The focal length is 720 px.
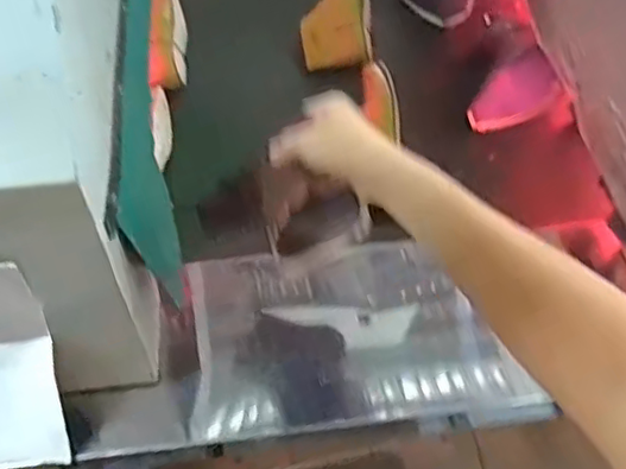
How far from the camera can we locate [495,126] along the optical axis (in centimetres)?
105.2

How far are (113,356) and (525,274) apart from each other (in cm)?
44.6

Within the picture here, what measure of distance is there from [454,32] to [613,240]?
443mm

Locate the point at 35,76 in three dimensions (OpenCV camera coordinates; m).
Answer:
(-0.196, -0.111, 0.512)

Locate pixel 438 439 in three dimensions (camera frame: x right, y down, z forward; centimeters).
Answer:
(25.5, 41.5, 146.1)

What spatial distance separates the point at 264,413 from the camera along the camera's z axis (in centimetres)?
100.5

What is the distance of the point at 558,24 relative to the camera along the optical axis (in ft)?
3.196

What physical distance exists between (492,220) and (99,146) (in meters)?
0.322

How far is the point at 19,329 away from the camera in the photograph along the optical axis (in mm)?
673

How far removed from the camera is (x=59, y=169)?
52.8 cm

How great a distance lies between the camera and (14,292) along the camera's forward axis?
637 mm

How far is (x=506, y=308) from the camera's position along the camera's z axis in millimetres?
452

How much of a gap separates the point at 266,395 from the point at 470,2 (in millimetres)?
680

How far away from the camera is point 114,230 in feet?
2.026

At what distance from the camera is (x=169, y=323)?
2.811ft

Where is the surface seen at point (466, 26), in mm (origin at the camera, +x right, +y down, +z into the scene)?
(246, -332, 1154)
